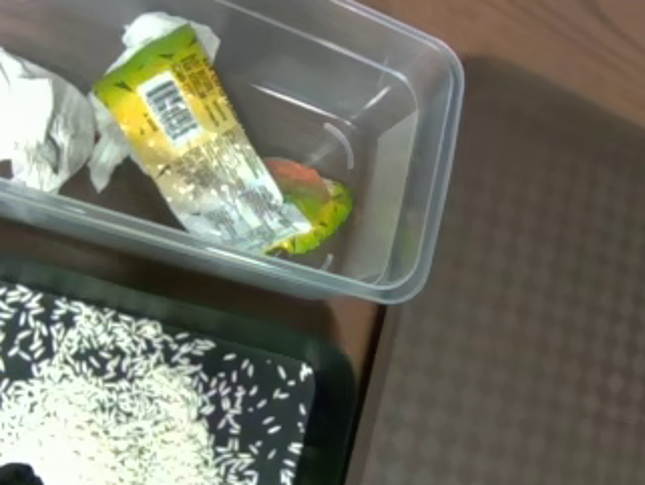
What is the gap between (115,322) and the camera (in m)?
0.34

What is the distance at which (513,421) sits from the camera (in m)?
0.40

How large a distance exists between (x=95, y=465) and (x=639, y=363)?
0.35 metres

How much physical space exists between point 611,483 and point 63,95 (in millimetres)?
398

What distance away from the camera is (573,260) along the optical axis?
1.435ft

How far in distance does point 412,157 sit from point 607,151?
0.674 feet

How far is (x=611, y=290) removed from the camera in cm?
44.2

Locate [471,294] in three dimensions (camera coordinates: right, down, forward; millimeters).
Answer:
(94, 33, 408)

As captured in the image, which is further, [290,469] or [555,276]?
[555,276]

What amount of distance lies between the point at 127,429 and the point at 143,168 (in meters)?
0.13

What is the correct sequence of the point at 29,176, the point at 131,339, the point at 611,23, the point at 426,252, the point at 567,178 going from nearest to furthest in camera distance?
1. the point at 426,252
2. the point at 29,176
3. the point at 131,339
4. the point at 567,178
5. the point at 611,23

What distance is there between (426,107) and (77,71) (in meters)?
0.19

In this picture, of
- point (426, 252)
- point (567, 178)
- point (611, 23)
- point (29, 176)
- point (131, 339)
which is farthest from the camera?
point (611, 23)

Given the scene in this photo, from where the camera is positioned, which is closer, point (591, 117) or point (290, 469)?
point (290, 469)

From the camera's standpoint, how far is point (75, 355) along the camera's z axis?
1.089 ft

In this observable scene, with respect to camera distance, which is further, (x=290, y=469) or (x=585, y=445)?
(x=585, y=445)

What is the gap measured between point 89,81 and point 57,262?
0.10 meters

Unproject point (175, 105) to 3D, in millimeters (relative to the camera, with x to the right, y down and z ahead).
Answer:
(-70, -65, 318)

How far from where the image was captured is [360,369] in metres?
0.38

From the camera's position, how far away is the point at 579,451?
0.41 m

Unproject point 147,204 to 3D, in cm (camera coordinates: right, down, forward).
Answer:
(-9.2, -2.0, 35.1)

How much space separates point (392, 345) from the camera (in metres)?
0.39

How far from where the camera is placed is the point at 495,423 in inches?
15.58
